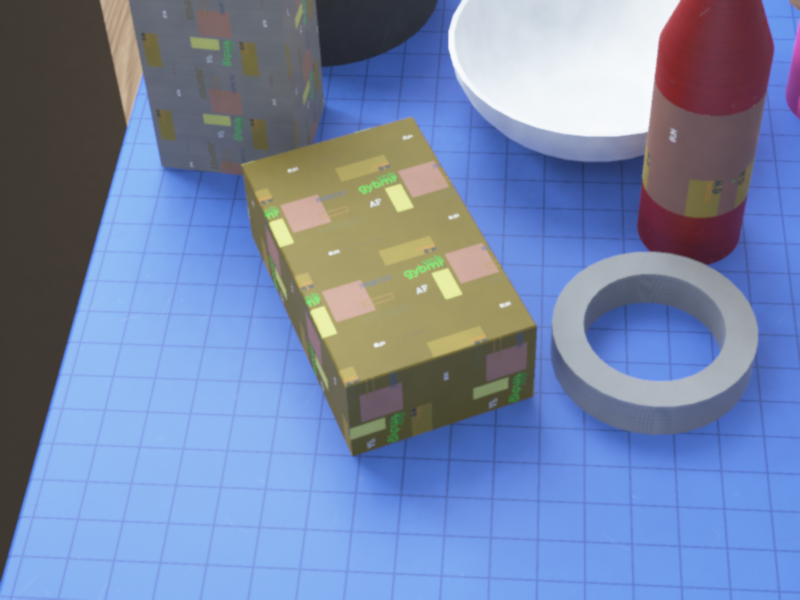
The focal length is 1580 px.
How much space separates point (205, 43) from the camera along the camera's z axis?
2.935 feet

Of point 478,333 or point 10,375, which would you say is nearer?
point 478,333

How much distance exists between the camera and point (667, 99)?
0.832 metres

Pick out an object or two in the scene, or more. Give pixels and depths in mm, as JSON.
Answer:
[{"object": "bowl", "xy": [562, 71], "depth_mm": 1019}, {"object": "box", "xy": [389, 285], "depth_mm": 825}]

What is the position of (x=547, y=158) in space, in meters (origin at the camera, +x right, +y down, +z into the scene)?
(0.091, -0.087, 0.972)

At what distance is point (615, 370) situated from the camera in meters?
0.828

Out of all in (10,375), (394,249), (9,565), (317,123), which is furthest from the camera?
(10,375)

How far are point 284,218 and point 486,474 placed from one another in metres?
0.178

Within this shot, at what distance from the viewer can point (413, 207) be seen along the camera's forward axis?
0.863 m

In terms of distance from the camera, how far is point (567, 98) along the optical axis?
1.002 metres

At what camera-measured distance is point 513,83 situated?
1.009 m

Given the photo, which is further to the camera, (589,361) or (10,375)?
(10,375)

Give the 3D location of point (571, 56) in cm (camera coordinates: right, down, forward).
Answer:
(11.1, -15.8, 102.7)

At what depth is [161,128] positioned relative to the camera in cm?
95.2

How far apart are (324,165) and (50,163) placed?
92.0 centimetres

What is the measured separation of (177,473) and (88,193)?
112.6cm

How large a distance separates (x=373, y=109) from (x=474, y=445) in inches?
10.71

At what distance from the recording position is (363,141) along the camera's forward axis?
900mm
